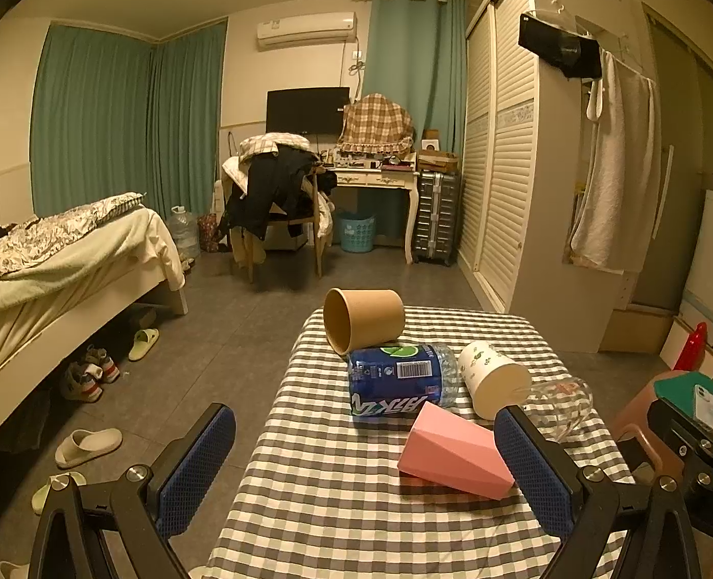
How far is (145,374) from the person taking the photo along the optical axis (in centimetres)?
105.9

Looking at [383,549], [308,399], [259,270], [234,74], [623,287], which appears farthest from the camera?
[234,74]

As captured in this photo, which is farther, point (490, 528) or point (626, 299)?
point (626, 299)

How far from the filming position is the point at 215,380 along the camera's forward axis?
107.7 cm

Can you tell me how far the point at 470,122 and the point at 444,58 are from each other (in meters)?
0.678

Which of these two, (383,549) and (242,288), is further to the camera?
(242,288)

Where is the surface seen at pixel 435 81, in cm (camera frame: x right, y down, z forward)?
(64.7, -178.3, 218.6)

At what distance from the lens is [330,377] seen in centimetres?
36.9

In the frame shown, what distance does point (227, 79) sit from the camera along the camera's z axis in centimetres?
240.0

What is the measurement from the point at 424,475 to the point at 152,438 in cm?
96.4

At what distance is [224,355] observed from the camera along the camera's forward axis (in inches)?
48.35

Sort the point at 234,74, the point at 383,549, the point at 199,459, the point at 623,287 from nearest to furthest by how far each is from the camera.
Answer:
the point at 199,459 < the point at 383,549 < the point at 623,287 < the point at 234,74

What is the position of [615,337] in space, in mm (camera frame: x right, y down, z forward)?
(1369, 216, 1226)

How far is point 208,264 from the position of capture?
2.318 metres

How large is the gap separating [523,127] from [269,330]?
1.567 m

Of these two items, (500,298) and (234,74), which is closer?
(500,298)

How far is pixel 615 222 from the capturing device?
952 millimetres

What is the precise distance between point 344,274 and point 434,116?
1566 mm

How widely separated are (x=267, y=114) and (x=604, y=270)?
2760 millimetres

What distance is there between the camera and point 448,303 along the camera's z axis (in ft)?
5.799

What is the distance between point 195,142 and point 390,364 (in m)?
3.373

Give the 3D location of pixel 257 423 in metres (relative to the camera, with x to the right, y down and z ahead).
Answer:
(-0.321, 0.422, 0.902)

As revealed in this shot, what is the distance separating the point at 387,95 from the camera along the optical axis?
90.37 inches
